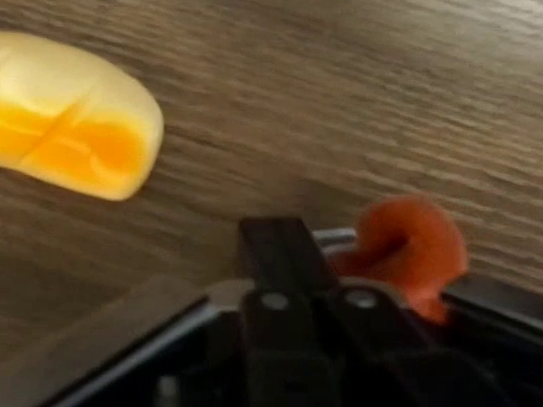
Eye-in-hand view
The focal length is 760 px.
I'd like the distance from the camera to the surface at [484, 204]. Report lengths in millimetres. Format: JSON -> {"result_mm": 214}
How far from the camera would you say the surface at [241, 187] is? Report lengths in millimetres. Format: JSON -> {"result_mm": 206}
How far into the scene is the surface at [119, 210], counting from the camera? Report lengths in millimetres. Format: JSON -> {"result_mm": 203}
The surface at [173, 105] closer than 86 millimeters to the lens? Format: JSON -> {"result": false}
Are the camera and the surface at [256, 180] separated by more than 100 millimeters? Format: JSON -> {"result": true}
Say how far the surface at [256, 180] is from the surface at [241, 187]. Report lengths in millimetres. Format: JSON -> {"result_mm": 4}
